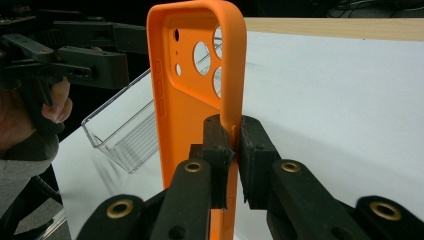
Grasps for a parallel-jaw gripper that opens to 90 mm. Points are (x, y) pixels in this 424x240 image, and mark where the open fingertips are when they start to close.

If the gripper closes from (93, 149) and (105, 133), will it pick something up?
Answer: Yes

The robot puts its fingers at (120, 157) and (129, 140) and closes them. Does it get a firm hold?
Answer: No

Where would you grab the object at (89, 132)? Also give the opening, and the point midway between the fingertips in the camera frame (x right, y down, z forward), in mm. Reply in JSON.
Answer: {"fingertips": [[86, 157], [118, 137]], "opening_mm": 57, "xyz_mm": [-164, 41, 329]}

